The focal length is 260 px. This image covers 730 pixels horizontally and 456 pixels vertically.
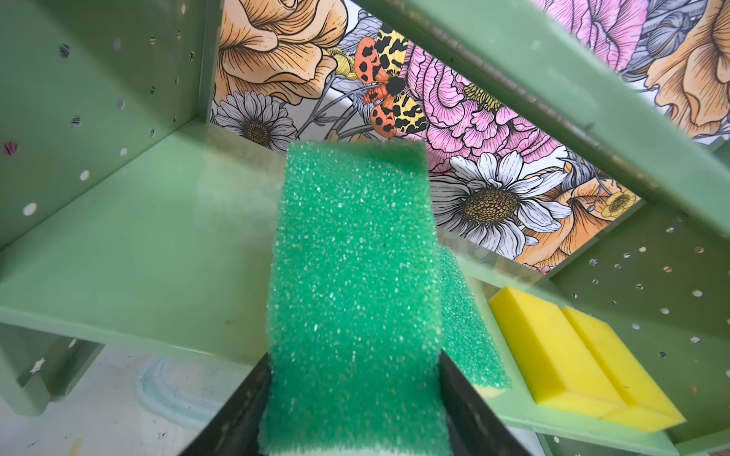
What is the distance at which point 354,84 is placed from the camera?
0.386 meters

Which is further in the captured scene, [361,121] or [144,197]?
[361,121]

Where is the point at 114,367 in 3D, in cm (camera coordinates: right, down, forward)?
(-18.2, 10.5, 19.4)

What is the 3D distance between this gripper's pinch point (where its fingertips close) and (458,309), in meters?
0.125

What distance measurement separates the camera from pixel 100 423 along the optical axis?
17.1cm

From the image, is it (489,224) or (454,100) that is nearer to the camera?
(454,100)

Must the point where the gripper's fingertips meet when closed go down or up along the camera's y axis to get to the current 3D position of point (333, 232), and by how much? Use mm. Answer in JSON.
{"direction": "up", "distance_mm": 47}

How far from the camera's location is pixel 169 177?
17.9 cm

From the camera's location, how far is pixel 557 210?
0.513 m

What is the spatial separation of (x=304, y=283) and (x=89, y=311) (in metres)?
0.098

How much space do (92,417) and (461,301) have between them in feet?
0.879

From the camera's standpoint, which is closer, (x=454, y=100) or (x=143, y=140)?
(x=143, y=140)

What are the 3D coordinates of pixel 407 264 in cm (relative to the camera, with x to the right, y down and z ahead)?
(1.8, 1.5, 9.1)

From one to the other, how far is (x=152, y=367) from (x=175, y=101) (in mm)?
198

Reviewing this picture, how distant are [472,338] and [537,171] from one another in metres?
0.415

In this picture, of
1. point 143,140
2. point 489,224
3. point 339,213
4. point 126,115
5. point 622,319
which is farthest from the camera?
point 489,224

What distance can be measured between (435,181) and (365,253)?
16.49 inches

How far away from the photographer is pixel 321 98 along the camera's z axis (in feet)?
1.305

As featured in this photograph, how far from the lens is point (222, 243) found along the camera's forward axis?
0.531ft

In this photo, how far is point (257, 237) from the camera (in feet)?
0.583

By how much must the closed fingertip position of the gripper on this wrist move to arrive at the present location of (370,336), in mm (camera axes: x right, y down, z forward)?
(5, -16, -12)

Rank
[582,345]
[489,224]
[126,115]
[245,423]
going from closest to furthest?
[245,423]
[126,115]
[582,345]
[489,224]

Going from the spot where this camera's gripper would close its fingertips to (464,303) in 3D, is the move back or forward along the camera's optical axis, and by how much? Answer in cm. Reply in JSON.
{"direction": "forward", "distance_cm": 10.5}

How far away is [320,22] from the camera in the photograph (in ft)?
1.132

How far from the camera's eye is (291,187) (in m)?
0.101

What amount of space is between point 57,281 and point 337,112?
0.366 m

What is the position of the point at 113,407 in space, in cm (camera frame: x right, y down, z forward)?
(-16.9, 12.3, 17.9)
